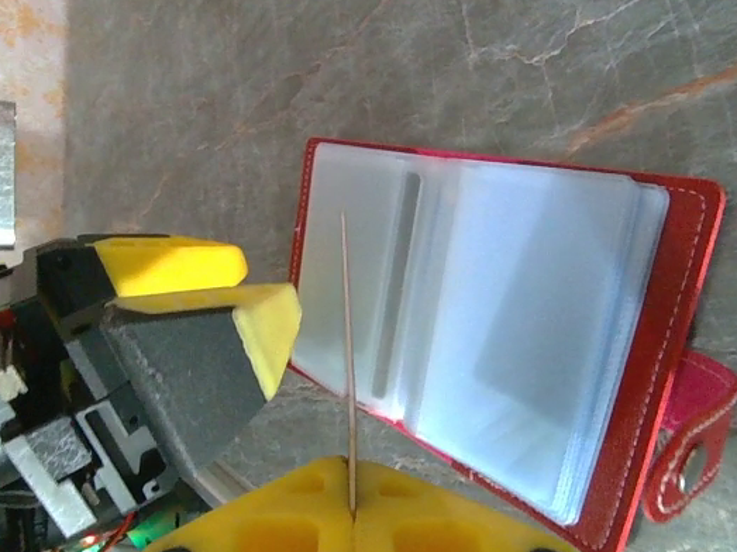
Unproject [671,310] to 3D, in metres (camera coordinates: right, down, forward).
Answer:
(0.074, 0.009, 0.136)

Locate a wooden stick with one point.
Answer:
(348, 356)

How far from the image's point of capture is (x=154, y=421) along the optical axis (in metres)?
0.17

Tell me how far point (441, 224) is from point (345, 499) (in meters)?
0.12

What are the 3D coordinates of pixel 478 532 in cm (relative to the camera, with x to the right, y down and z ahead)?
(1.4, 3.2, 6.9)

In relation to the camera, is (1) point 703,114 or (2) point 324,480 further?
(1) point 703,114

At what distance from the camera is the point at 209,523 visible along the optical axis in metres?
0.07

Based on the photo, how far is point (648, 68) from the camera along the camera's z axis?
0.478 ft

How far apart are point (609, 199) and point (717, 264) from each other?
3.0 centimetres

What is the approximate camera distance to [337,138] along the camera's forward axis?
23.7 cm

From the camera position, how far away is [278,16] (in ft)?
0.88

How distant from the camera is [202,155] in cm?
32.5

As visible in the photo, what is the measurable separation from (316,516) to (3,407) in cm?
12.3

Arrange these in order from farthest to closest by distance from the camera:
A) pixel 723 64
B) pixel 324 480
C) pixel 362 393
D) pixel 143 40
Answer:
pixel 143 40 → pixel 362 393 → pixel 723 64 → pixel 324 480

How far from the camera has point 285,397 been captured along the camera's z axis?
263 mm

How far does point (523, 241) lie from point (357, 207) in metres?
0.07

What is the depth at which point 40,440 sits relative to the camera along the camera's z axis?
15.2 cm

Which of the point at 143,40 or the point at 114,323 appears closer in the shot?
the point at 114,323
